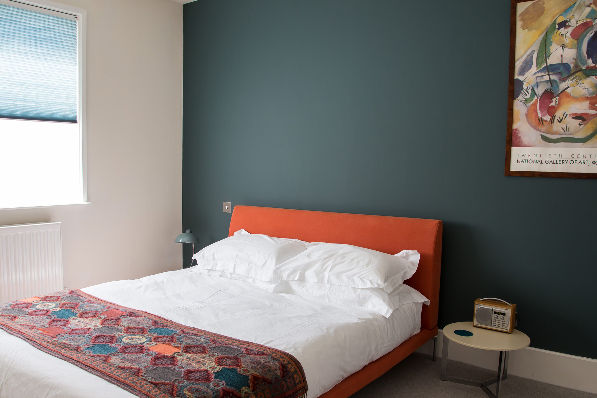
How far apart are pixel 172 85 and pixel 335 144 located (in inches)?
72.5

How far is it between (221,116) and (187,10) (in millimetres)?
1123

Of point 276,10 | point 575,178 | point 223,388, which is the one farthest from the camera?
point 276,10

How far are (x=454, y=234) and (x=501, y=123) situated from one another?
77 cm

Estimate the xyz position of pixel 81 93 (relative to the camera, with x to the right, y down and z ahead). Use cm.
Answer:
(-175, -84, 382)

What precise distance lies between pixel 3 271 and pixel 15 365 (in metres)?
1.67

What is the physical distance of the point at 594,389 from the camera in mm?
2752

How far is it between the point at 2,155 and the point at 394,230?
2.90 metres

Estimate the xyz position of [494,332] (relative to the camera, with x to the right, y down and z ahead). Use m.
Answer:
(1.17, 0.80, 2.81)

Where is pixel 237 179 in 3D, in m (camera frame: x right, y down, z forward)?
(-0.56, -0.18, 4.32)

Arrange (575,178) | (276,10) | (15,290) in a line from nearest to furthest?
(575,178) → (15,290) → (276,10)

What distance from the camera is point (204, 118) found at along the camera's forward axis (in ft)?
14.8

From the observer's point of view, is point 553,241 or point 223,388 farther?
point 553,241

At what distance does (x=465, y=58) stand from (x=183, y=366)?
99.7 inches

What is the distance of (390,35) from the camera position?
11.2 feet

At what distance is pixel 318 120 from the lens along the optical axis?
3.79m

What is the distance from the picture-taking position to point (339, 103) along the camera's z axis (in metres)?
3.67

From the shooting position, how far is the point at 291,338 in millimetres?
2222

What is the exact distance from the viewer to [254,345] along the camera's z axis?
213 centimetres

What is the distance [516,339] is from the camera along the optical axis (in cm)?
270

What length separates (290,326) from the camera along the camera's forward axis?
7.87ft

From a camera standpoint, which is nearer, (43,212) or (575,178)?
(575,178)

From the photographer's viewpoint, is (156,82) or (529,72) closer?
(529,72)
